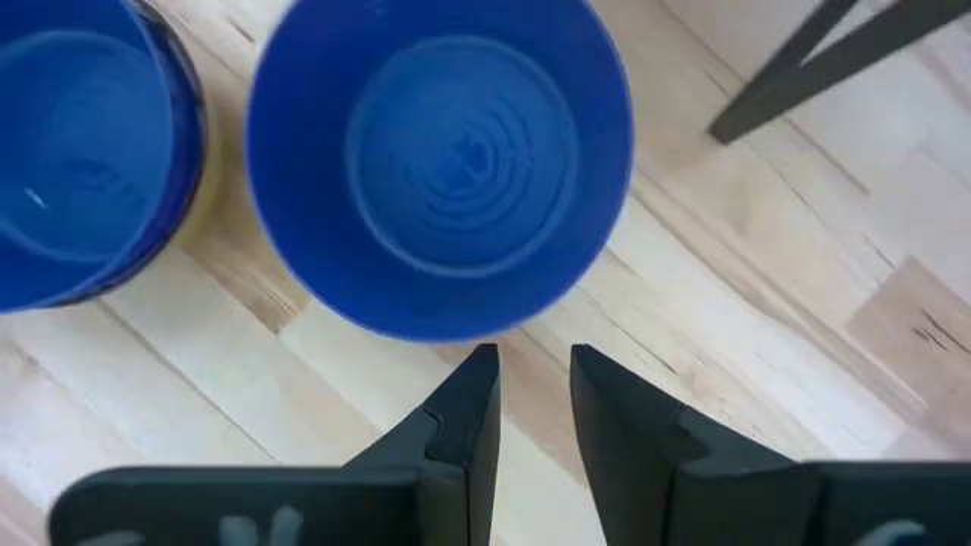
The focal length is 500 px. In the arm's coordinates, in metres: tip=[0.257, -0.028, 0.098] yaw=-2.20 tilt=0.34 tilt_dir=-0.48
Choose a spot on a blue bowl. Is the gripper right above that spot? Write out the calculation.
Blue bowl: pixel (443, 134)
Spot straight below the gripper: (524, 312)
Gap right in the image ≈ -0.031 m
Gap up in the image ≈ 0.070 m
Image right, in the arm's axes = (cos(yaw), sin(yaw)) = (cos(-2.20), sin(-2.20)) = (-0.589, -0.808)
Image up, in the arm's axes = (-sin(yaw), cos(yaw)) = (0.808, -0.589)
Move = gap right × image right + gap up × image up = -0.031 × (-0.589, -0.808) + 0.070 × (0.808, -0.589) = (0.075, -0.016) m
New position = tip + move = (0.257, -0.028) + (0.075, -0.016) = (0.332, -0.044) m
Length of the move = √(0.075² + (-0.016)²) = 0.077 m
Lined up (within 0.02 m)? 0.077 ≥ 0.02, so no
